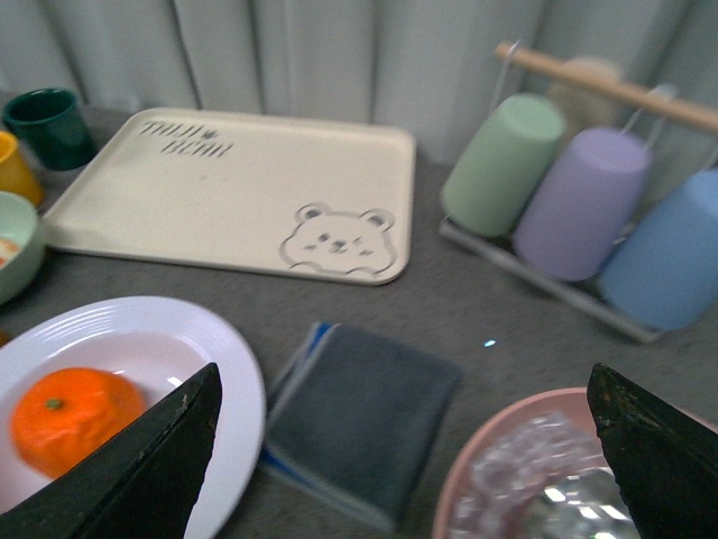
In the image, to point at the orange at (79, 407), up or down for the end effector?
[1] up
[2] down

2

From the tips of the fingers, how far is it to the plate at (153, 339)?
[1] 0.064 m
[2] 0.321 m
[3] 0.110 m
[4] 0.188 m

2

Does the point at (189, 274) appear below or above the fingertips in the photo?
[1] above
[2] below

1

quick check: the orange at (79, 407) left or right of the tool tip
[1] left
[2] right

1

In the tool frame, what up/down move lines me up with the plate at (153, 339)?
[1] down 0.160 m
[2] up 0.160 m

1

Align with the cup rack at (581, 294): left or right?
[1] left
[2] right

2

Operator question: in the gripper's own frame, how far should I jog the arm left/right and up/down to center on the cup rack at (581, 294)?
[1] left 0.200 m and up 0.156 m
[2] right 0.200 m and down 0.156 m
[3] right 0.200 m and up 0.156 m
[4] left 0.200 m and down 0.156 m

2

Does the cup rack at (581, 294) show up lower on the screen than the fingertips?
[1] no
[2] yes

1

